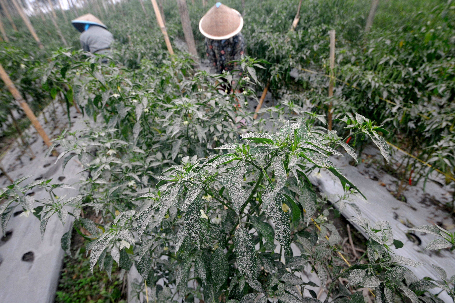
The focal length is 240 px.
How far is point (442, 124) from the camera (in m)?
1.529
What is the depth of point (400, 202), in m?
1.824
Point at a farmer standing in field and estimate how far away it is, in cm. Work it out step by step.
Position in the image: (222, 36)
Edge pixels: (219, 2), (221, 73)
Size in pixels = √((221 − 219)² + (73 − 2)²) = 71 px
Actual size ≈ 69.8 cm
Depth = focal length × actual size ÷ size in pixels = 240 × 69.8 ÷ 71 = 235.9 cm
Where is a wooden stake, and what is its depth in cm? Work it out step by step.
Position in the image: (331, 73)
Edge pixels: (330, 129), (332, 29)
Size in pixels = √((332 − 330)² + (129 − 29)²) = 100 px
Actual size ≈ 81.8 cm
Depth = focal length × actual size ÷ size in pixels = 240 × 81.8 ÷ 100 = 196.3 cm
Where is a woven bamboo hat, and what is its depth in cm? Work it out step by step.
Position in the image: (87, 21)
Edge pixels: (71, 22), (103, 23)
Size in pixels = √((103 − 71)² + (23 − 22)²) = 32 px
Actual size ≈ 40.6 cm
Depth = focal length × actual size ÷ size in pixels = 240 × 40.6 ÷ 32 = 304.5 cm
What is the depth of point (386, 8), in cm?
227.7
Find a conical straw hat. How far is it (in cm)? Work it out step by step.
Position in the image: (221, 22)
Edge pixels: (199, 26), (243, 18)
Size in pixels = √((243 − 199)² + (26 − 18)²) = 45 px
Actual size ≈ 42.4 cm
Depth = focal length × actual size ÷ size in pixels = 240 × 42.4 ÷ 45 = 226.1 cm
